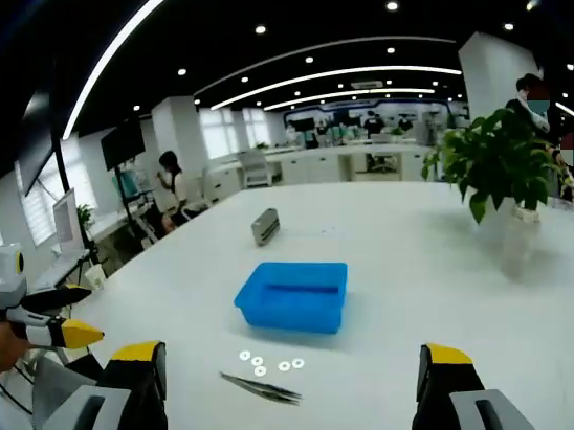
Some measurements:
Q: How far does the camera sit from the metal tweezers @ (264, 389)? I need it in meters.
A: 0.211 m
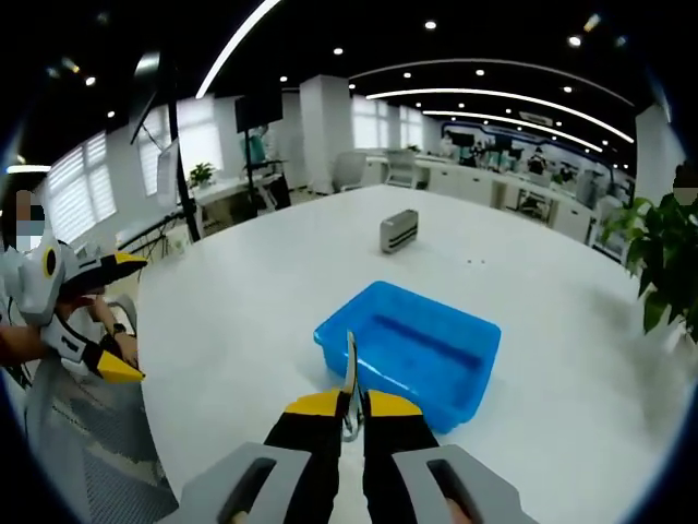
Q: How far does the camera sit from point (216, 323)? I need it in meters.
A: 0.308 m
